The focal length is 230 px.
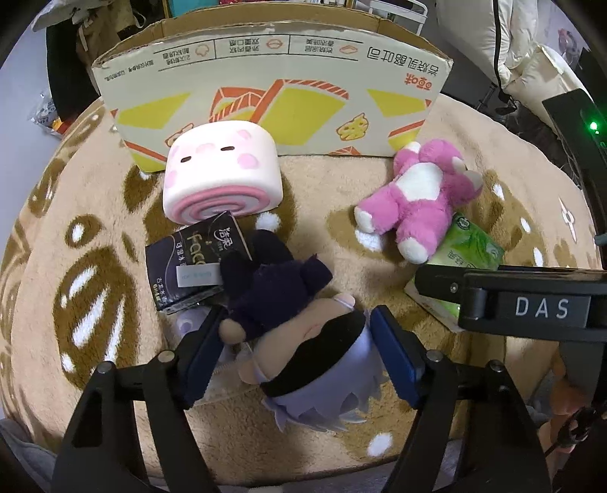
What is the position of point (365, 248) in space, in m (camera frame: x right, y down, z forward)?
(0.046, 0.001, 0.161)

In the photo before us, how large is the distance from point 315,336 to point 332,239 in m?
0.08

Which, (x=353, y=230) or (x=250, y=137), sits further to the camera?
(x=353, y=230)

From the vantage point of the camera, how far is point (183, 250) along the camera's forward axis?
0.13m

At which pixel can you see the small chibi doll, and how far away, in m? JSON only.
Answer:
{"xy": [304, 345], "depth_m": 0.098}

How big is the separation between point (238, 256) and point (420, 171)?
0.456 ft

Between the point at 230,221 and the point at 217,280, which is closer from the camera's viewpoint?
the point at 217,280

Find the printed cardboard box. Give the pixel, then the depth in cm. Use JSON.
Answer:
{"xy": [273, 76], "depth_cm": 11.2}

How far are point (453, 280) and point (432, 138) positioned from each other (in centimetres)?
21.0

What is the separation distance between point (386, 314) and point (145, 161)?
0.650 ft

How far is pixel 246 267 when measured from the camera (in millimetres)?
109

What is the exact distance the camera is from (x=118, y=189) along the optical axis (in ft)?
0.52

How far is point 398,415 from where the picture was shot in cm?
12.2

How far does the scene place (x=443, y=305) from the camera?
12.8 cm

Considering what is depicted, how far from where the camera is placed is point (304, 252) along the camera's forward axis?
154 millimetres

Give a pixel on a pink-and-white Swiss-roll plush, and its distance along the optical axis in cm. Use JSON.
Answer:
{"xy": [220, 175], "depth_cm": 11.6}

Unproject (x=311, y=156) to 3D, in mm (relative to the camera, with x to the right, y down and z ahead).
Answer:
(9, -76, 185)

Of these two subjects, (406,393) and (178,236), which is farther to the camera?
(178,236)

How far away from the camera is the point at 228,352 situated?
123 millimetres

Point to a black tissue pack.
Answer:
[186,262]

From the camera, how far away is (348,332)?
0.10 metres
